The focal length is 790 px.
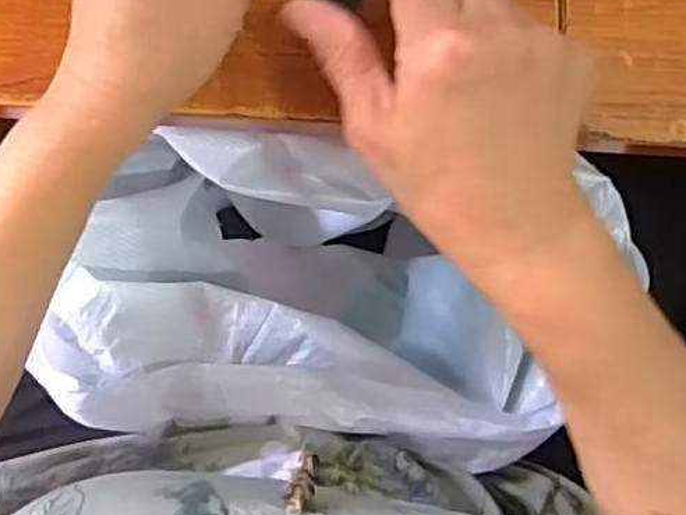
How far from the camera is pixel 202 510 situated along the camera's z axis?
286mm

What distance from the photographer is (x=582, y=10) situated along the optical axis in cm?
37.7

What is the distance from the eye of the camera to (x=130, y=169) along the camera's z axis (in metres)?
0.47

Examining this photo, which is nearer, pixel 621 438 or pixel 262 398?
pixel 621 438

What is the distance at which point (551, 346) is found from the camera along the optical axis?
12.69 inches

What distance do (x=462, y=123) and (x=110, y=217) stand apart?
0.698 ft

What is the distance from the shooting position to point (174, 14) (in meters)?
0.28

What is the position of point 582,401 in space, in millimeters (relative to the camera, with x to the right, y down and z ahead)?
(94, 56, 331)

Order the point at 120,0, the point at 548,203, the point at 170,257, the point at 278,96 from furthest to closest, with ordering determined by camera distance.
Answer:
the point at 170,257 > the point at 278,96 > the point at 548,203 > the point at 120,0

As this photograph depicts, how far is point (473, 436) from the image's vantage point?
1.423ft

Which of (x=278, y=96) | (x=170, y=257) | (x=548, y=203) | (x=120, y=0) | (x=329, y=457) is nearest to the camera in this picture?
(x=120, y=0)

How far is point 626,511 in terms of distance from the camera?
349 millimetres

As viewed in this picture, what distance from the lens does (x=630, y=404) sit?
32.1cm

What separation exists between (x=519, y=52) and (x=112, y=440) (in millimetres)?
281

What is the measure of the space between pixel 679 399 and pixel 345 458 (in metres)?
0.15

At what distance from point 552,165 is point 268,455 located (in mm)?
190

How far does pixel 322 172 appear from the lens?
439 millimetres

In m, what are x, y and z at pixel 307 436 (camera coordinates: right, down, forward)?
(-0.019, 0.087, 0.401)

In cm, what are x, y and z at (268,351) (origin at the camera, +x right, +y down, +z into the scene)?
(-4.4, 5.2, 45.4)

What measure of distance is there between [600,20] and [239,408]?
264 mm

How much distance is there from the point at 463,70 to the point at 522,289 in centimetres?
8.9

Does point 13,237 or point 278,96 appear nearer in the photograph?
point 13,237

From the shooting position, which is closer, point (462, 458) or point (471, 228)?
point (471, 228)
